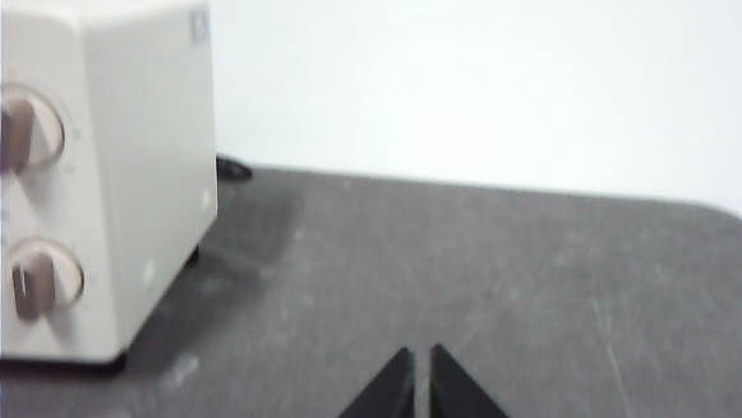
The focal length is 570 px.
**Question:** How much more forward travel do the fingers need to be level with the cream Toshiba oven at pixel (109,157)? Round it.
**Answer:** About 7 in along the axis.

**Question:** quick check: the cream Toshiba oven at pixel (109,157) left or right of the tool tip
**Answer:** Left, as far as I can tell.

